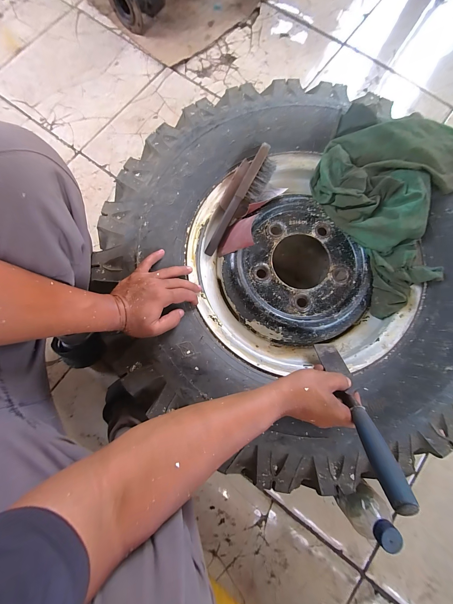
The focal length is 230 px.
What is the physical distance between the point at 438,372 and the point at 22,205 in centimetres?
59.9

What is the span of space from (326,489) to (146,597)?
28.8cm

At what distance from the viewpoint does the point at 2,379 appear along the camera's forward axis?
257 mm

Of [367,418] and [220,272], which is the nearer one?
[367,418]

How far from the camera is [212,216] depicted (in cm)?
48.6

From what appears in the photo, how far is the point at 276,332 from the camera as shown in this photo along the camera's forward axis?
0.443m

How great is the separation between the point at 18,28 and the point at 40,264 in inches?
44.66

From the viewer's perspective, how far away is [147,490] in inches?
8.31

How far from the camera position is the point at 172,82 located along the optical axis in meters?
0.729

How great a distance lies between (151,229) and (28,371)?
275 mm

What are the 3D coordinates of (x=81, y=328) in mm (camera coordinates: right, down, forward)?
(-185, 34, 300)

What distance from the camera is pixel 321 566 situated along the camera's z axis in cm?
50.9

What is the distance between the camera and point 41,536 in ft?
0.513

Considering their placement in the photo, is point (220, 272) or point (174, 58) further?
point (174, 58)

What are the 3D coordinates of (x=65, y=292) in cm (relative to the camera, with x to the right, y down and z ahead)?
(-19.0, -1.1, 27.7)

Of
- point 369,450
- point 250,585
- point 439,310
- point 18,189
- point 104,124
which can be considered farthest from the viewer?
point 104,124

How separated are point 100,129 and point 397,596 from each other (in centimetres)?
138.8

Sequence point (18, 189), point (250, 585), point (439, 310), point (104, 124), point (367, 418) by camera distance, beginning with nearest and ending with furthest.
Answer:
point (18, 189)
point (367, 418)
point (439, 310)
point (250, 585)
point (104, 124)

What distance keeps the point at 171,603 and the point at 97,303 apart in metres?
0.294

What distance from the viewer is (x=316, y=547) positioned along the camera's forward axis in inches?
20.39

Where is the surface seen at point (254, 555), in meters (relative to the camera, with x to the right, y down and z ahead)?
(0.061, 0.551, 0.510)

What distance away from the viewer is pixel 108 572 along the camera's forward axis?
185 mm

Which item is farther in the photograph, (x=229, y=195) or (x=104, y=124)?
(x=104, y=124)
